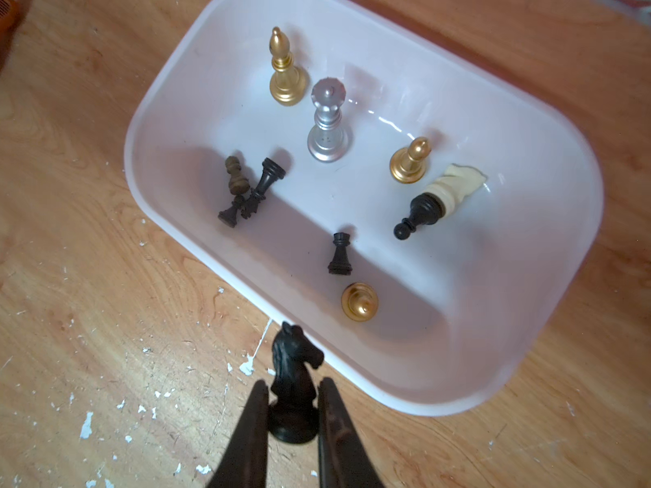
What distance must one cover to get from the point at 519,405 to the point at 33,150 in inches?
17.55

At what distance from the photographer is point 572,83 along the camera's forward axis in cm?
22.4

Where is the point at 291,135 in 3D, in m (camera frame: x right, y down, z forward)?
(-0.029, -0.083, 0.219)

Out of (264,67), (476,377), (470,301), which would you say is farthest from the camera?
(264,67)

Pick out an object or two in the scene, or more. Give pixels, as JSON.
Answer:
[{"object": "storage box", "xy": [494, 325]}]

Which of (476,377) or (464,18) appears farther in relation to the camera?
(464,18)

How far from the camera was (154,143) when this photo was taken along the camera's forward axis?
17.0 cm

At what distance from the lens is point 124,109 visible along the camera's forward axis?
230 mm

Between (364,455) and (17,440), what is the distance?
0.315m

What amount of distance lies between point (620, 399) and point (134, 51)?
454 millimetres

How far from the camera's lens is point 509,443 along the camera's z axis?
7.87 inches

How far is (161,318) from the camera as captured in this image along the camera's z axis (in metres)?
0.211

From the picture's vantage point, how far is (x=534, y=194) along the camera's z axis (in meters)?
0.177

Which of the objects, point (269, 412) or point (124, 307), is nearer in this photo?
point (269, 412)

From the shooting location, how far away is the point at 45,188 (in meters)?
0.224

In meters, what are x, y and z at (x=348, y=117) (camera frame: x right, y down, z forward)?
(0.017, -0.094, 0.220)

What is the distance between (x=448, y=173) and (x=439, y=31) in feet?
0.372

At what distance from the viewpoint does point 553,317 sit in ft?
0.680
